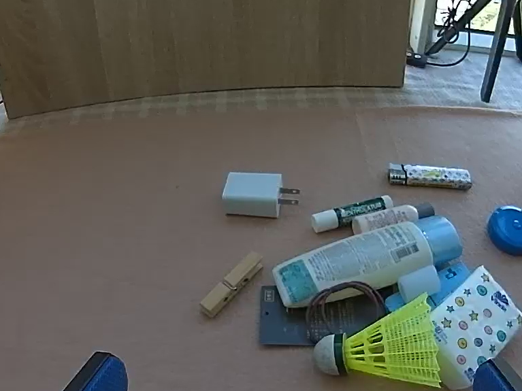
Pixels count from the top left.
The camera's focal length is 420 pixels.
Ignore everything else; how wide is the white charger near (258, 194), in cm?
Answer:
That'd be about 3.8 cm.
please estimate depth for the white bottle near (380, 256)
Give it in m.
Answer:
Approximately 0.297 m.
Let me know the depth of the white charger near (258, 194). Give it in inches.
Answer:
The white charger near (258, 194) sits about 13.5 in away.
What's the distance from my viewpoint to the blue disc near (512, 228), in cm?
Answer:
Around 33.4 cm.
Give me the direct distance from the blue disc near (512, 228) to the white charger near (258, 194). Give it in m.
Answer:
Around 0.221 m, point to point.
